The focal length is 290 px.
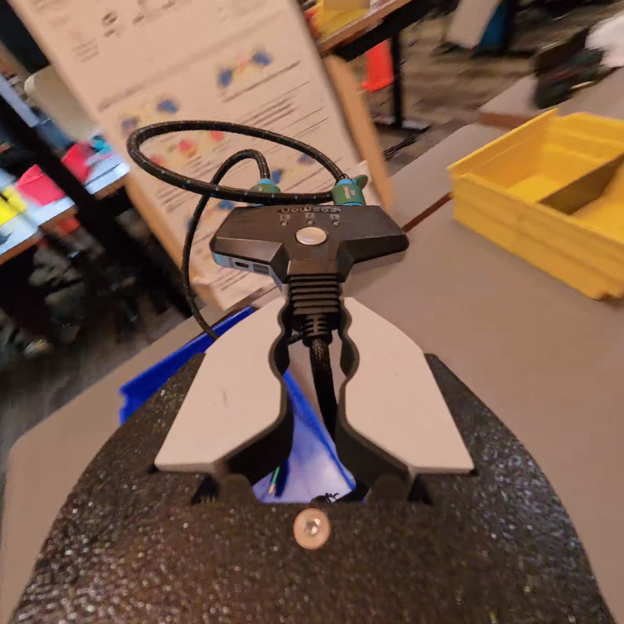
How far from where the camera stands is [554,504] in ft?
0.177

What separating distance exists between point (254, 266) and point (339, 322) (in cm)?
5.5

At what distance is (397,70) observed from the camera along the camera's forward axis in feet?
6.840

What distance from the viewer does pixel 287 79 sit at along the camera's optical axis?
15.97 inches

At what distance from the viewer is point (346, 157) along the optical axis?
0.448 m

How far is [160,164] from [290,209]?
1.024 ft

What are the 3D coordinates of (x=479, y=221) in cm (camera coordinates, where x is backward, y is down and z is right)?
(-50.8, -15.2, 28.6)

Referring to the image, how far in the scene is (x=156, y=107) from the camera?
37.4 cm

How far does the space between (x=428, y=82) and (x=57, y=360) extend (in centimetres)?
368.4

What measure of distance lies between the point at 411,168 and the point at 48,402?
211.6cm

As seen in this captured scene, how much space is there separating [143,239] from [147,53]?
244.7 cm

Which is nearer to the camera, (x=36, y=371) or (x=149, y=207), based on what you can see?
(x=149, y=207)

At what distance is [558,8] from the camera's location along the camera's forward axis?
2.895m

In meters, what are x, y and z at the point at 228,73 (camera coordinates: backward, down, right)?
(-0.388, -0.298, -0.105)

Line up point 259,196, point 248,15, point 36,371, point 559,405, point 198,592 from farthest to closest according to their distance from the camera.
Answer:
point 36,371 → point 248,15 → point 559,405 → point 259,196 → point 198,592

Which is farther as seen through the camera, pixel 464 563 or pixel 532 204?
pixel 532 204

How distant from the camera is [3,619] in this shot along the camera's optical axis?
13.86 inches

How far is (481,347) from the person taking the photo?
39.8 cm

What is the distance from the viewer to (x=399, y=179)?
0.708m

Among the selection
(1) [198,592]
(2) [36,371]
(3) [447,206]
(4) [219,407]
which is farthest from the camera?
(2) [36,371]

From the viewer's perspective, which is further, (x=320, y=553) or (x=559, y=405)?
(x=559, y=405)

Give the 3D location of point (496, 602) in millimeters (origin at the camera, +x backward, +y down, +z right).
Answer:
(-39, 41, 26)

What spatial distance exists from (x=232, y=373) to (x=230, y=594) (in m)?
0.051
